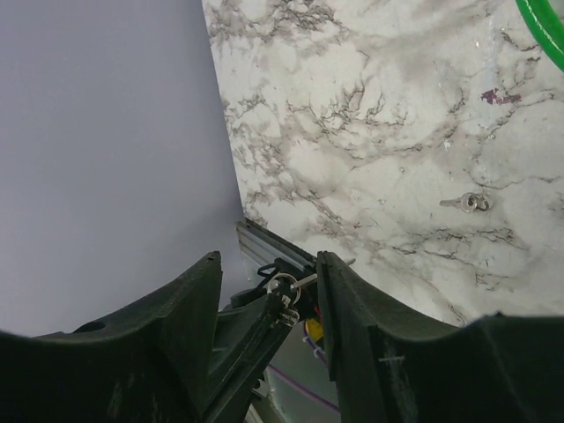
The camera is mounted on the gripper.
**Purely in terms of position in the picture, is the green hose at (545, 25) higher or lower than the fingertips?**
higher

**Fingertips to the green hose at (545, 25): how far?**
18.1 centimetres

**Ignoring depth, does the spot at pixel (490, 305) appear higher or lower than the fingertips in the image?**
lower

